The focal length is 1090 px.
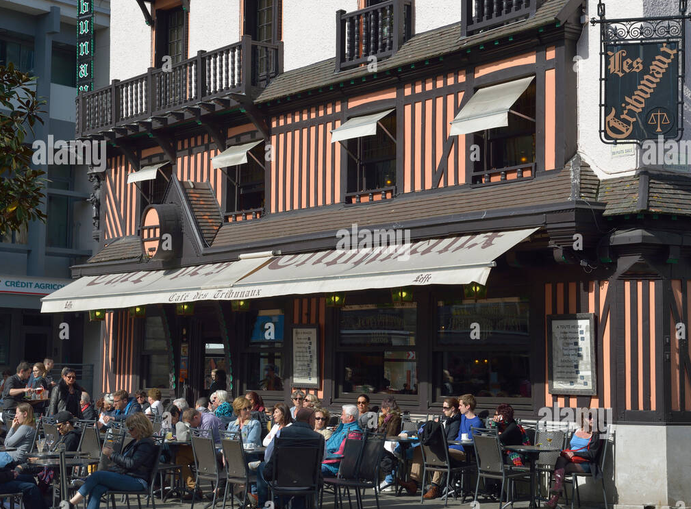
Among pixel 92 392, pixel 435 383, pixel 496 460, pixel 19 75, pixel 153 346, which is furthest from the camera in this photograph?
pixel 92 392

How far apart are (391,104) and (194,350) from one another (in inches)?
308

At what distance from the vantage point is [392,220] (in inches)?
686

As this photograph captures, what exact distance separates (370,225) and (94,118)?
32.0 feet

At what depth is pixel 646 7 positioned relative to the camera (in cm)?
1437

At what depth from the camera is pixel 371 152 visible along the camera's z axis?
18936mm

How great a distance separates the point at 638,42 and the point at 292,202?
26.2ft

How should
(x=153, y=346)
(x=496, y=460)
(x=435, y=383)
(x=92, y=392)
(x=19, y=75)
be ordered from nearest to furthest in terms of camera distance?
1. (x=19, y=75)
2. (x=496, y=460)
3. (x=435, y=383)
4. (x=153, y=346)
5. (x=92, y=392)

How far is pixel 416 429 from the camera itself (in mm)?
16884

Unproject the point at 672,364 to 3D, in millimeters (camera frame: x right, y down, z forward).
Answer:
(4224, 1425, 13967)

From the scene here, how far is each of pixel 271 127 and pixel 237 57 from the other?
1.53 meters

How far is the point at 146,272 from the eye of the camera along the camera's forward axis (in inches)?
895

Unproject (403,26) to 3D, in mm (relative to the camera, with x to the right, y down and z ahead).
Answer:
(957, -3790, 18163)

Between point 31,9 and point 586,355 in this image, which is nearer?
point 586,355

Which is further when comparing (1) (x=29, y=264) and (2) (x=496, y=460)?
(1) (x=29, y=264)

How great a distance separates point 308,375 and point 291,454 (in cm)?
797

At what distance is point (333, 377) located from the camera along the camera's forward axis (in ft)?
62.5

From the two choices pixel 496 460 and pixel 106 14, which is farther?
pixel 106 14

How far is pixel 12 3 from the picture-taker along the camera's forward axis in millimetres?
32399

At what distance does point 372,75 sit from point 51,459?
905 centimetres

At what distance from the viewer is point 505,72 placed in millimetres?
16028

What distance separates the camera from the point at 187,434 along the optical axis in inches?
582

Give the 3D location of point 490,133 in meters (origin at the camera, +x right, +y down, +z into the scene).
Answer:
(2.21, -1.84, 16.58)
